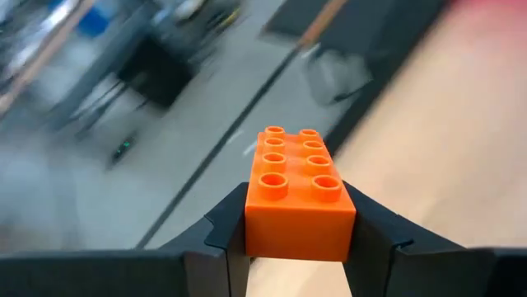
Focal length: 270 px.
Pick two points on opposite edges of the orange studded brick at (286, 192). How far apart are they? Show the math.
Physical span ≈ 3.2 cm
Edge pixels: (248, 190), (348, 196)
Apparent span = √((348 − 248)² + (196 − 190)²) = 100 px
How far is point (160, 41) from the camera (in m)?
1.96
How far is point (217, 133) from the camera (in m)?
1.77
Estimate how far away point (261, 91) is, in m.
1.73
